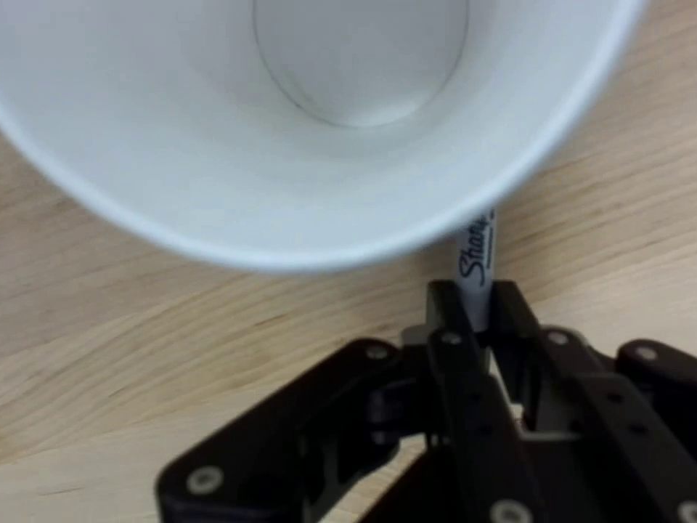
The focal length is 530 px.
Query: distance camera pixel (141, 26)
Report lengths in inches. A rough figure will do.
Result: 4 inches
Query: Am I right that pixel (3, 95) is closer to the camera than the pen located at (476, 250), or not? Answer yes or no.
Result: yes
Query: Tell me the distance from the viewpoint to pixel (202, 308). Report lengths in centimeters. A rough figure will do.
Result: 20 centimeters
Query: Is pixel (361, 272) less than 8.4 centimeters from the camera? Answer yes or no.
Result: no
